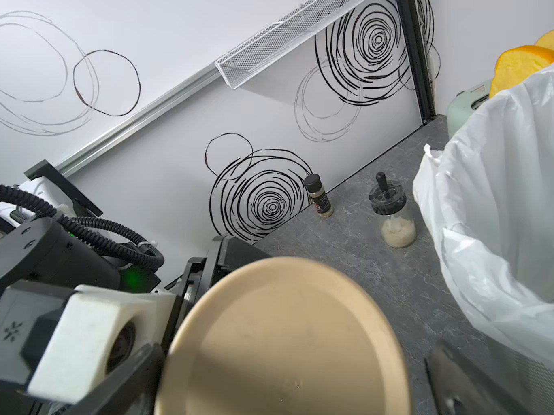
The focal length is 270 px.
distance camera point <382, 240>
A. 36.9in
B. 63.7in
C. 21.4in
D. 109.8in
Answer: C.
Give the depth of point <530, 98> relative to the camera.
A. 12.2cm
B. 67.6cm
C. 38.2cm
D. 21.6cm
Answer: D.
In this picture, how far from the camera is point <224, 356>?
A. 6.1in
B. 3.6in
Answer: B.
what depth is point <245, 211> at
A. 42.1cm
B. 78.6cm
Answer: B.
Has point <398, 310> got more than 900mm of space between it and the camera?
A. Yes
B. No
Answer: B.
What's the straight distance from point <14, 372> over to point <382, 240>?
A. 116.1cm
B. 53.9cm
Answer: B.
